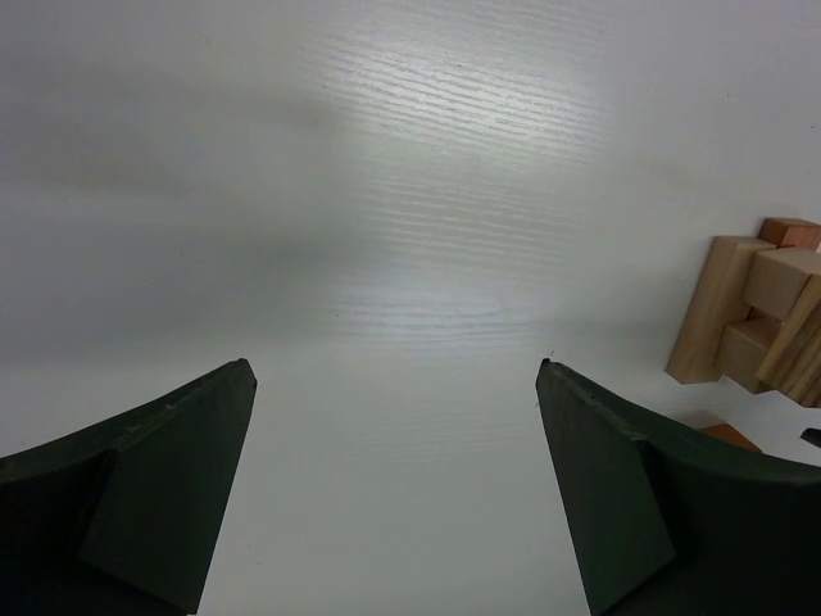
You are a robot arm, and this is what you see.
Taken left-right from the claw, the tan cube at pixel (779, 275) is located 7.7 in right.
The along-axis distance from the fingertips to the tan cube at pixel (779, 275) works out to 3.8 in.
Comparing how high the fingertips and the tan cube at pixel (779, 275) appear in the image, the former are lower.
